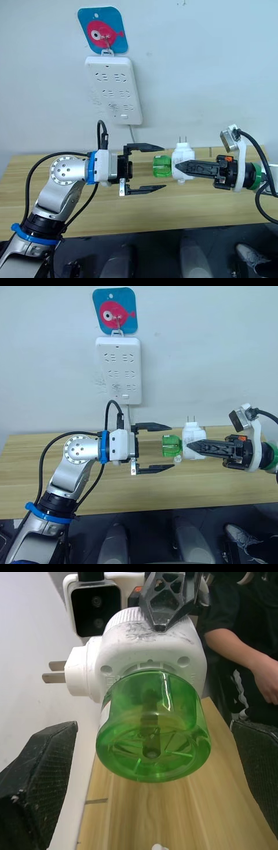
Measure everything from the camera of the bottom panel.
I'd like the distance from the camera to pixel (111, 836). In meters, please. Around 0.347 m.
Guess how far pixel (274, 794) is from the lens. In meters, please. Around 0.073 m.
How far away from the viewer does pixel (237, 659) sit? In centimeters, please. Around 70.9 cm.
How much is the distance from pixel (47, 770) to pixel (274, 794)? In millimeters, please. Around 71 mm.
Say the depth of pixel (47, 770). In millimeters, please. Around 68 mm.
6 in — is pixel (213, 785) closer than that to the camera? No.
